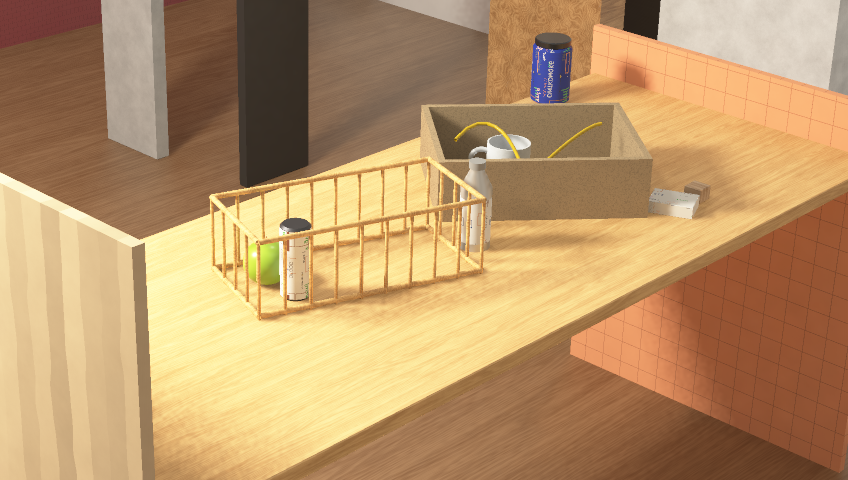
Query: For this image, determine the depth of the block at column 698, row 190.
Result: 333 centimeters
Query: How much more distant than the point at column 106, row 277 is the point at column 621, row 383?
Result: 207 centimeters
Query: Looking at this photo, what's the depth of the can at column 295, row 259?
Result: 288 centimeters
Query: Find the depth of the point at column 457, row 110.
Result: 345 centimeters
Query: Can you tell if the jar at column 551, row 68 is closer to the camera than the point at column 226, row 210? True or false?
Result: false
Query: Depth to the point at column 829, row 297, please.
Result: 375 centimeters
Query: Is the point at column 574, row 354 located more distant from the camera compared to the point at column 256, row 314? True or false?
Result: true
